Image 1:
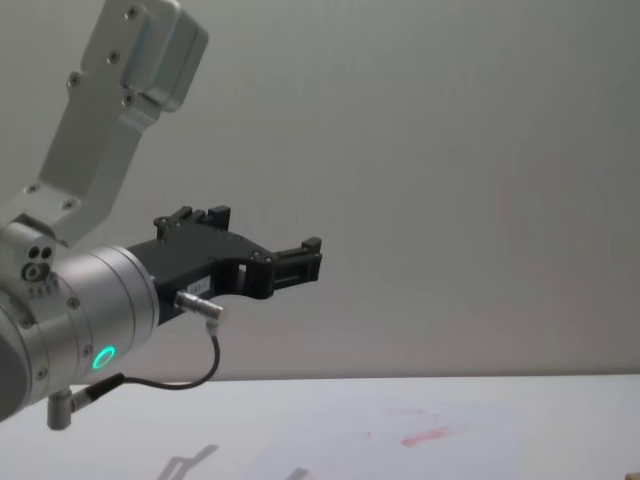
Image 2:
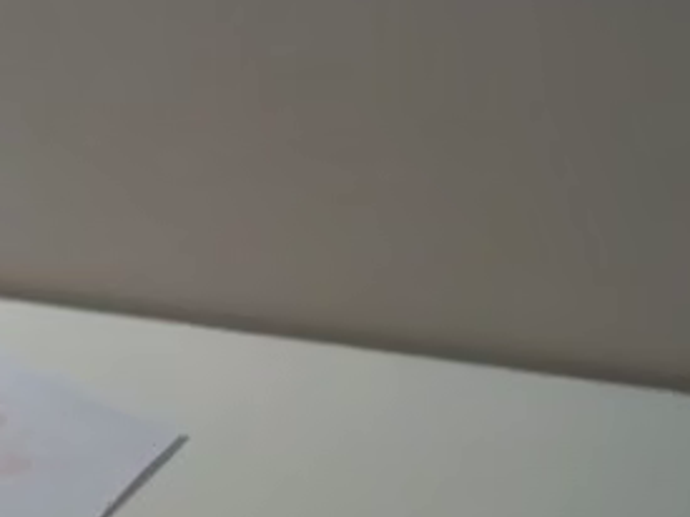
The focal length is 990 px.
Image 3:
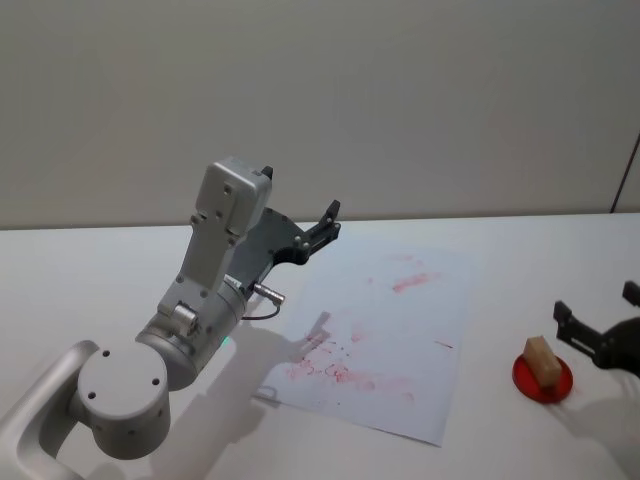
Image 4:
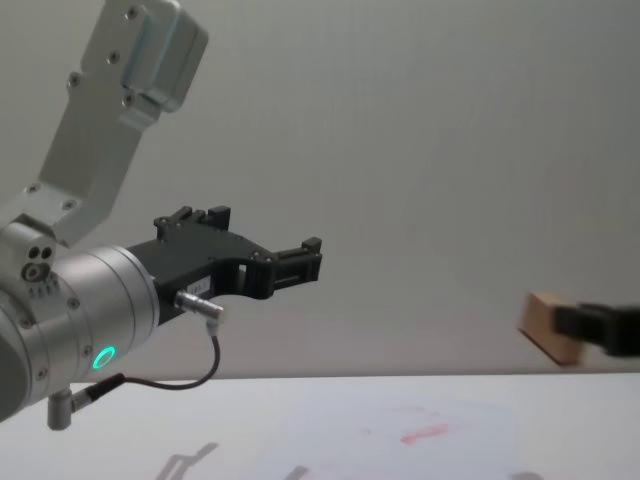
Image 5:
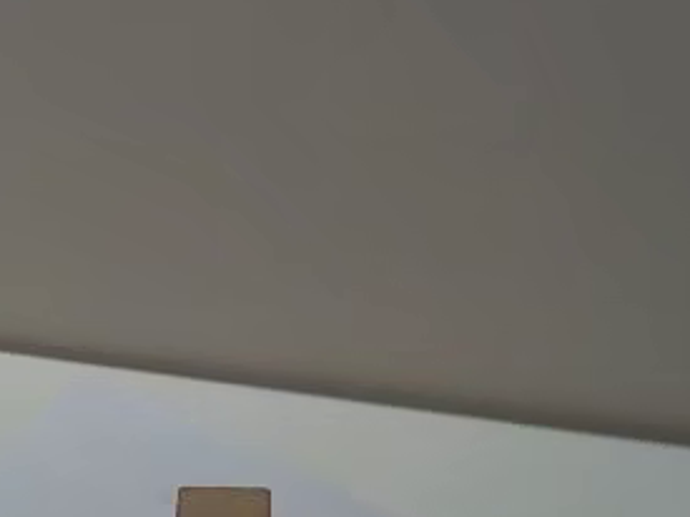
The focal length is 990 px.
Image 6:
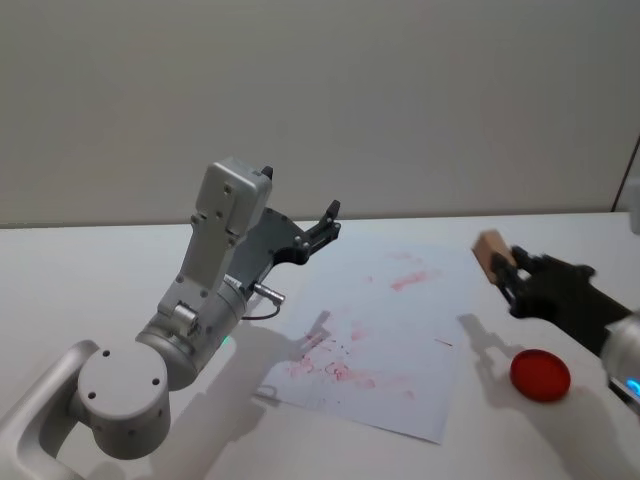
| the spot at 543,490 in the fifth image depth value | 40.4 centimeters |
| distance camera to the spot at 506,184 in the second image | 42.5 centimeters |
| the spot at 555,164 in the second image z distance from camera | 41.8 centimeters |
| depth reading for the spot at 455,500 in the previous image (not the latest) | 40.0 centimeters |
